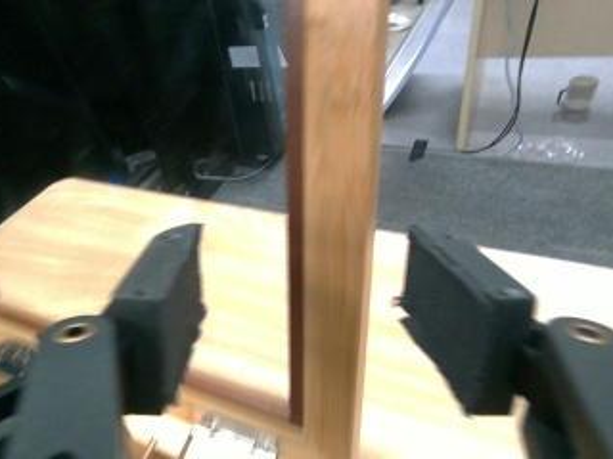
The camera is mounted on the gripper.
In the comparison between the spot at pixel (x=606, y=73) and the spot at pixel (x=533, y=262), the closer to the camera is the spot at pixel (x=533, y=262).
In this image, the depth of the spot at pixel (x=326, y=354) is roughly 14 cm.
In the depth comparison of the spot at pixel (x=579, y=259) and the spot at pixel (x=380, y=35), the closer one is the spot at pixel (x=380, y=35).
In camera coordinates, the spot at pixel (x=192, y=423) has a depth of 17 cm.
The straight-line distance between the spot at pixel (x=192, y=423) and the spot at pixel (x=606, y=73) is 216 cm.
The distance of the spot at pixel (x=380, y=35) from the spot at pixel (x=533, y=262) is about 26 cm.
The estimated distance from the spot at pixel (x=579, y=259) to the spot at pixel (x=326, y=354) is 122 cm.
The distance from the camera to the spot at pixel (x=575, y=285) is 29 cm.
